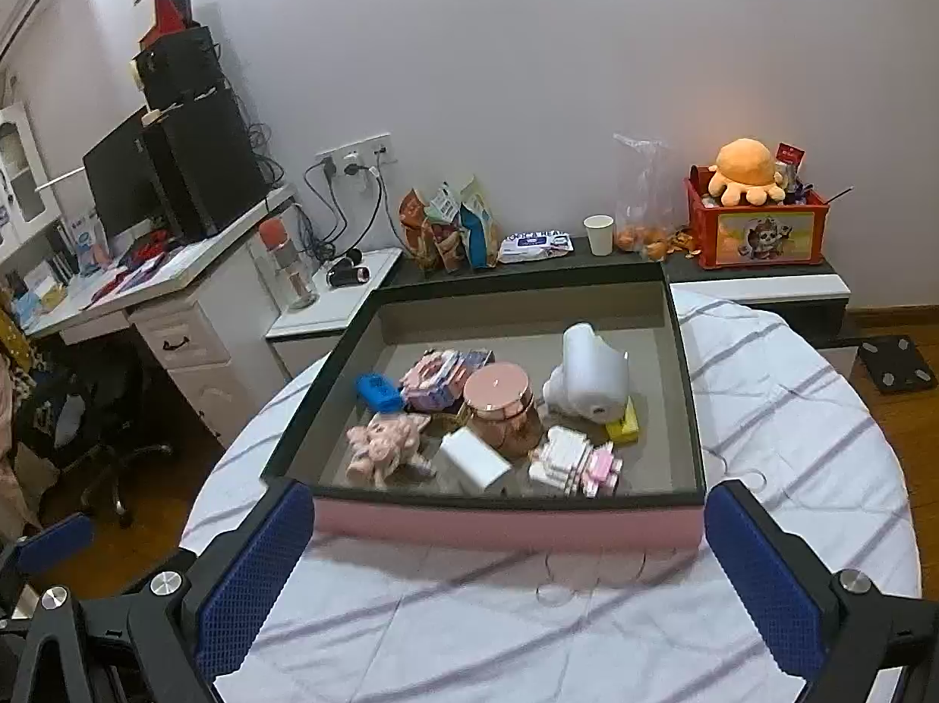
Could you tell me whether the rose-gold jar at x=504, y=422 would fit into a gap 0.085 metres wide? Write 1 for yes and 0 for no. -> 1
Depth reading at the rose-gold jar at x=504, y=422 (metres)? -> It's roughly 0.300 metres from the lens.
